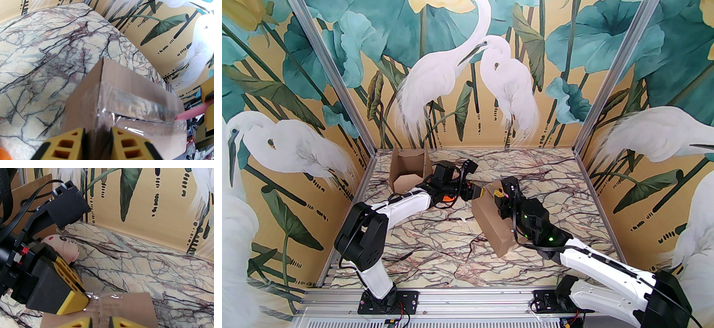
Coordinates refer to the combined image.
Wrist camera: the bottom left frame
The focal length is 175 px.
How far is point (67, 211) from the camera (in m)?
0.180
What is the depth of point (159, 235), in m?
0.581
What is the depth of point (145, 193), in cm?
54.1
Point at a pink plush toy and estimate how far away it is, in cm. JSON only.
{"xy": [64, 245], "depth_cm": 40.7}
